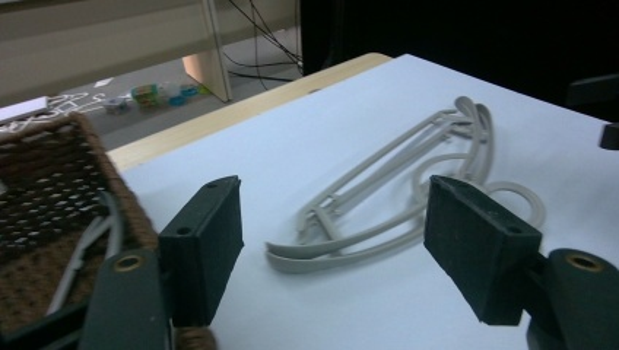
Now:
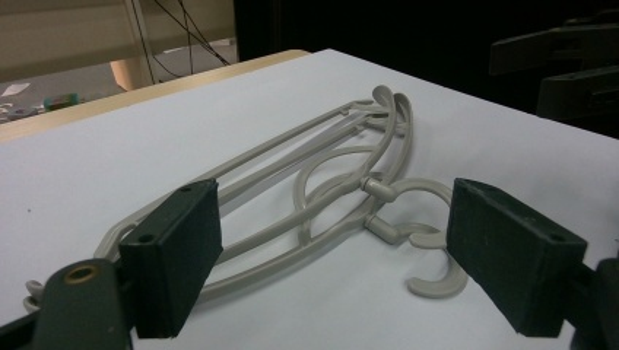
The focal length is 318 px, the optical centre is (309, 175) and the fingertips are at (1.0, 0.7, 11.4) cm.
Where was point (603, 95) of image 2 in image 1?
out of view
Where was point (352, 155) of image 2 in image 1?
[450, 161]
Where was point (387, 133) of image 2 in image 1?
[474, 141]
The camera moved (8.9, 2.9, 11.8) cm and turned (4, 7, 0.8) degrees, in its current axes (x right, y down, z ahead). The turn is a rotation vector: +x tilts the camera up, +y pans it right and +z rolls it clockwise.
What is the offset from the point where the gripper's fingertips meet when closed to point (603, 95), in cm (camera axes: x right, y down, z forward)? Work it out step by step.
Same point in image 1: out of view, so can't triangulate
Depth by eye ≈ 16.5 cm
Right of the camera ≈ 15.4 cm
Down from the camera ≈ -4.2 cm
Offset = (right, down, depth) - fingertips = (15.4, -4.2, 16.5) - (1.0, 0.7, 11.4) = (14.4, -4.9, 5.1) cm
Is that point where the fingertips would close? no
